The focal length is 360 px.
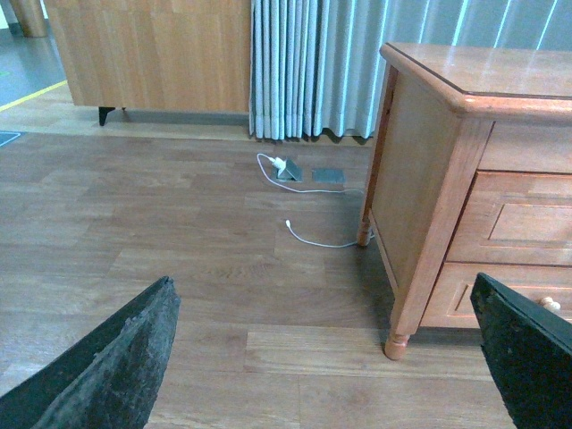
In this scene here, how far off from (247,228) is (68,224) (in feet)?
1.724

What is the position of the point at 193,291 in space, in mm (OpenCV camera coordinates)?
(-218, 171, 843)

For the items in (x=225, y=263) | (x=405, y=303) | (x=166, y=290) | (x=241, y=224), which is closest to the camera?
(x=166, y=290)

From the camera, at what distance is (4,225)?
3.378 ft

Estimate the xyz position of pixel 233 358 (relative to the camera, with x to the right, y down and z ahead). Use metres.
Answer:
(-0.102, 0.272, 0.694)

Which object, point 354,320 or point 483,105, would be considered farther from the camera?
point 354,320

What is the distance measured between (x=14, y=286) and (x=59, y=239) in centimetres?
18.1

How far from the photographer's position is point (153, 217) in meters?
1.086

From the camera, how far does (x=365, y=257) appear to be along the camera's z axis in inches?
38.02

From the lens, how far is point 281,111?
156.6 centimetres

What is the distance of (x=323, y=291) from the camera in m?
0.858

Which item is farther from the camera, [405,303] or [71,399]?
[405,303]

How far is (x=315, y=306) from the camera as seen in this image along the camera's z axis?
818mm

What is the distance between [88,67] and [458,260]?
5.605 ft

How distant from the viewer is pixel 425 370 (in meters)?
0.678

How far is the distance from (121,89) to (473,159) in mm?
1632

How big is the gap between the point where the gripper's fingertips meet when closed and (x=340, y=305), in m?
0.749

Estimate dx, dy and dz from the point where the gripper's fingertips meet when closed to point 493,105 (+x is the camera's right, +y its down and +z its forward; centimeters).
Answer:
(21.8, -14.3, 28.6)

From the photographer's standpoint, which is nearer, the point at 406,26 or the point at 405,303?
the point at 405,303

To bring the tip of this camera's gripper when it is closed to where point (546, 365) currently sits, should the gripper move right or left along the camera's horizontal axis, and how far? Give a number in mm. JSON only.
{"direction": "right", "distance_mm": 43}

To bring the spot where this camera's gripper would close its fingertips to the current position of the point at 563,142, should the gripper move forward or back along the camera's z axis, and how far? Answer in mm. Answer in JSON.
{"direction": "forward", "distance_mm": 321}

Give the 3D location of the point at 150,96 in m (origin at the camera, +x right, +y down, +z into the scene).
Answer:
(-0.626, -0.568, 1.642)

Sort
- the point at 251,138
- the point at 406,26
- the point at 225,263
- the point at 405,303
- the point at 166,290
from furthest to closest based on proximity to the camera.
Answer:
the point at 251,138 → the point at 406,26 → the point at 225,263 → the point at 405,303 → the point at 166,290

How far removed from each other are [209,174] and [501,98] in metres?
1.081

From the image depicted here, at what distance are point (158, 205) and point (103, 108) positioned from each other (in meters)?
0.908

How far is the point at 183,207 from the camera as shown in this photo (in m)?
1.139

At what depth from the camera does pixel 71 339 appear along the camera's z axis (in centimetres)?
72.1
